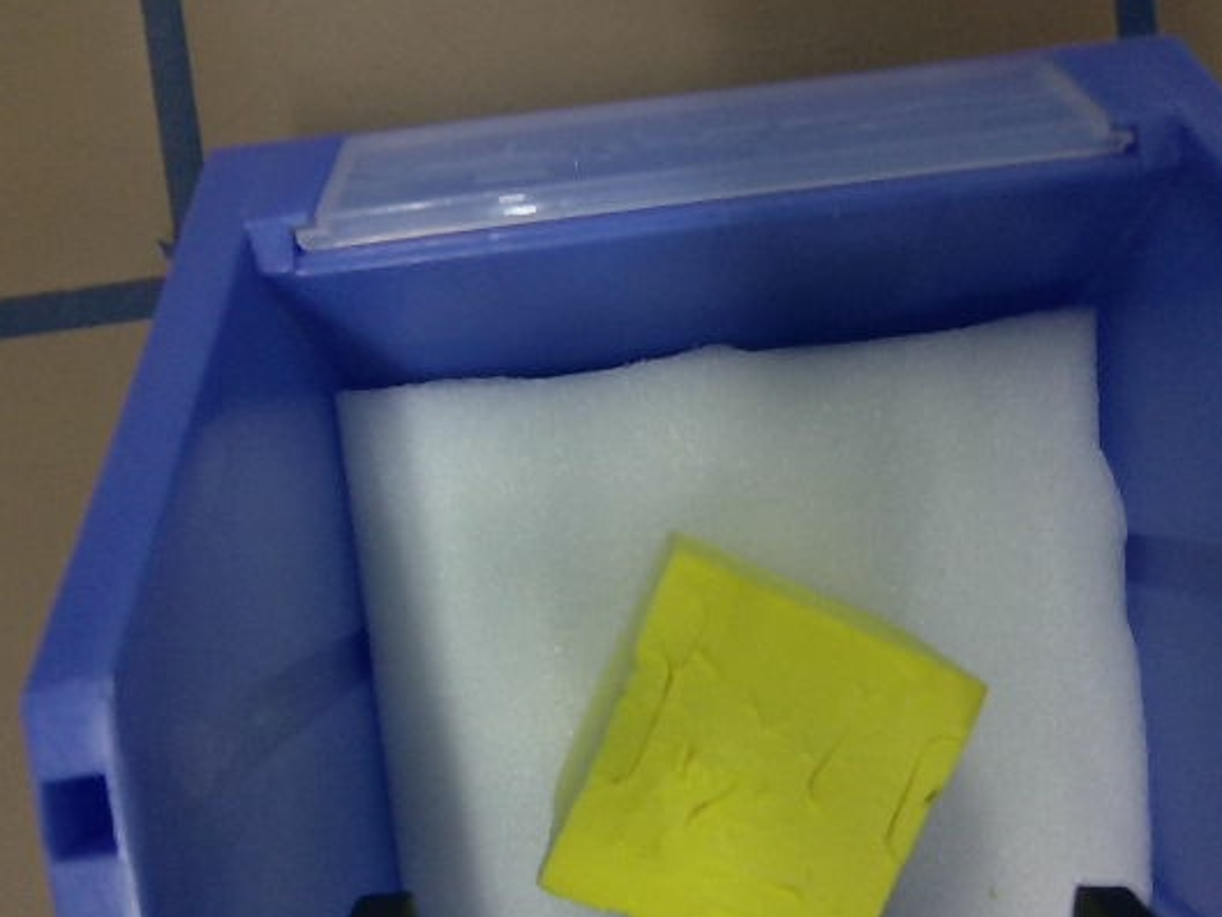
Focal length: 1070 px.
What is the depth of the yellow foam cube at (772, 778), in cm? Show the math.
Actual span ~ 5.7 cm
Opposite edges: (607, 711), (917, 838)
Span in the image = sqrt((917 - 607)**2 + (838 - 711)**2) = 335 px
Depth = focal length * actual span / span in the image = 1070 * 5.7 / 335 = 18.2 cm
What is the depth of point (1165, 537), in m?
0.22
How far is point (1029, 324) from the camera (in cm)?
23.9
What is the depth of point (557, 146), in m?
0.22
